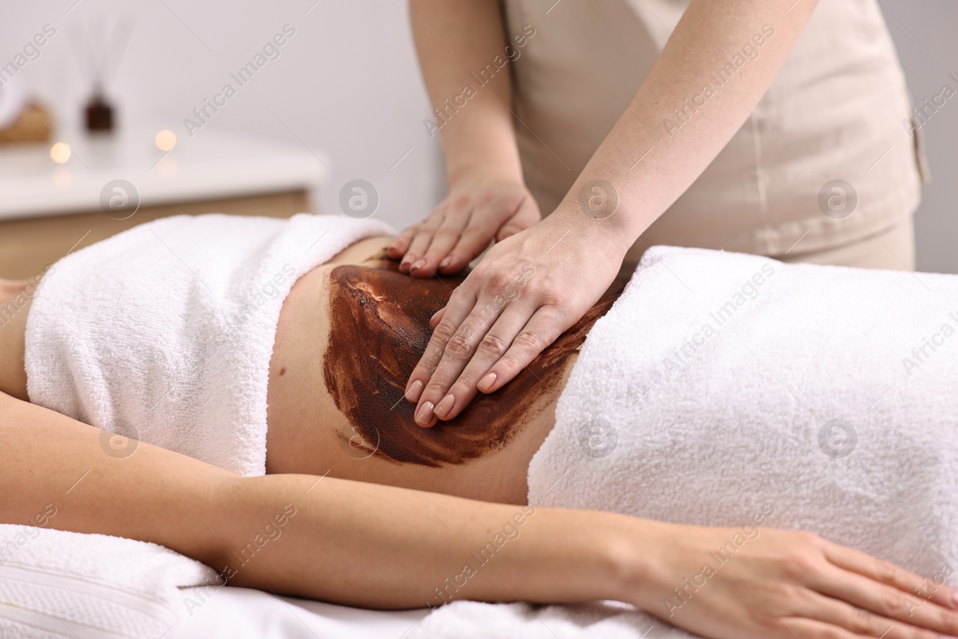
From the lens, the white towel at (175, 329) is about 81.9 centimetres away.
